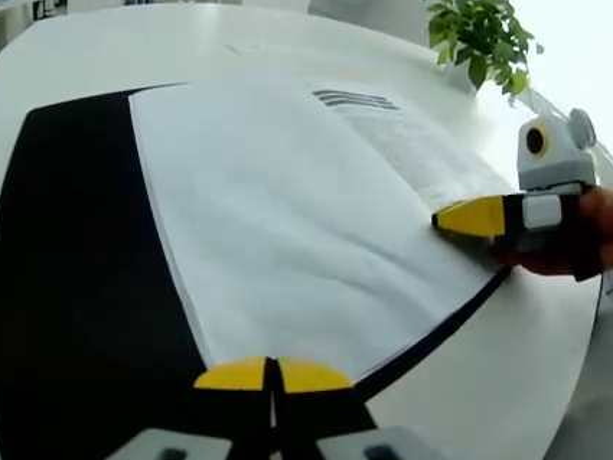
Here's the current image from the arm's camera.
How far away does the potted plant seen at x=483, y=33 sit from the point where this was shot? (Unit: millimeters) Around 616mm.
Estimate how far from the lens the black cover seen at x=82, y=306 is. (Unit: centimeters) About 11.0cm.
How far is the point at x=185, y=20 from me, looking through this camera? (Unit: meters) About 0.505m.
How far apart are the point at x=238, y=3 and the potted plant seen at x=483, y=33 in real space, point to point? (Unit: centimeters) Somewhere around 235.4cm.
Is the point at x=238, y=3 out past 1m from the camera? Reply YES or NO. YES
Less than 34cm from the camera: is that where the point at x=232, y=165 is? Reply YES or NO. YES
